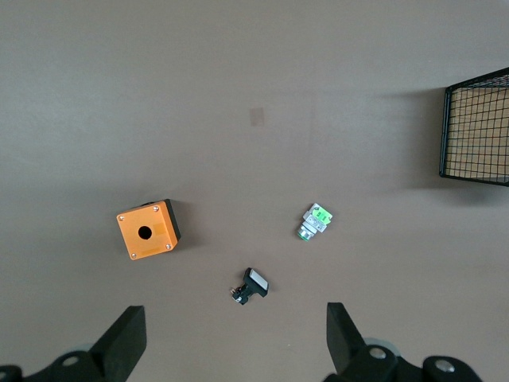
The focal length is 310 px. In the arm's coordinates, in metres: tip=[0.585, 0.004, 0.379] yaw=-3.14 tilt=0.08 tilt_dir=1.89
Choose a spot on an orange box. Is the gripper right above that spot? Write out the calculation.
Orange box: pixel (149, 228)
Spot straight below the gripper: (246, 194)
Gap right in the image ≈ -0.156 m
Gap up in the image ≈ -0.043 m
Image right, in the arm's axes = (cos(yaw), sin(yaw)) = (cos(-3.14), sin(-3.14)) = (-1.000, -0.002)
Image up, in the arm's axes = (-sin(yaw), cos(yaw)) = (0.002, -1.000)
Move = gap right · image right + gap up · image up = -0.156 · (-1.000, -0.002) + (-0.043) · (0.002, -1.000) = (0.156, 0.043) m
Target = tip + move = (0.585, 0.004) + (0.156, 0.043) = (0.741, 0.047) m
Distance to move = √(0.156² + 0.043²) = 0.162 m
Lined up (within 0.02 m)? 0.162 ≥ 0.02, so no
